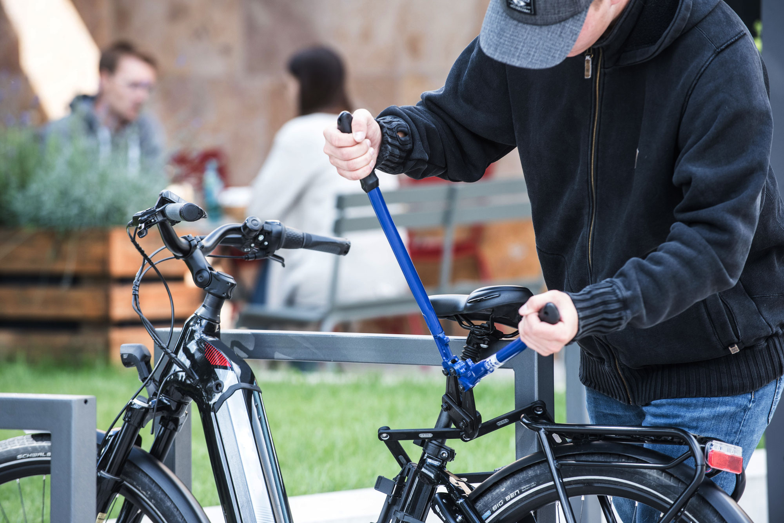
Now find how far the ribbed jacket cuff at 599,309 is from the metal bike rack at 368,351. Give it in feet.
about 3 ft
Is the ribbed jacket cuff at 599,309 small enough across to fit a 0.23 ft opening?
no
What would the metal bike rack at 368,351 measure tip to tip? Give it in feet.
about 3 ft
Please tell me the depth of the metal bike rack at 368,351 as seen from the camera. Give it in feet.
about 10 ft
